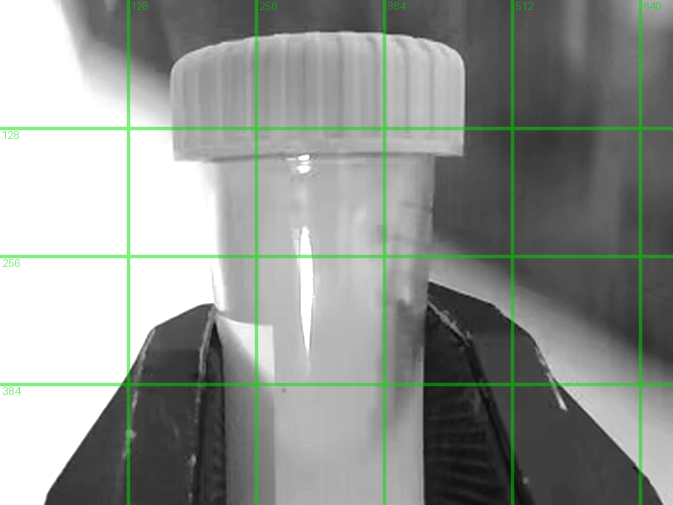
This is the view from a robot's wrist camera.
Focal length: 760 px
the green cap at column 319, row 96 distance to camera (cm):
7.4
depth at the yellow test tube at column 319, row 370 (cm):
7.9
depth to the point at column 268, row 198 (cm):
7.8
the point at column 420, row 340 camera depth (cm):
8.5
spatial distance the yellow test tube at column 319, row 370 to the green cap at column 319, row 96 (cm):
2.8
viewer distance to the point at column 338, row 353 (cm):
7.9
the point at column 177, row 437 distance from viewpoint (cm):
6.6
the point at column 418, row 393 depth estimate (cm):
8.5
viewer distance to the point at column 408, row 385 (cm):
8.3
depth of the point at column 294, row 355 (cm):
7.9
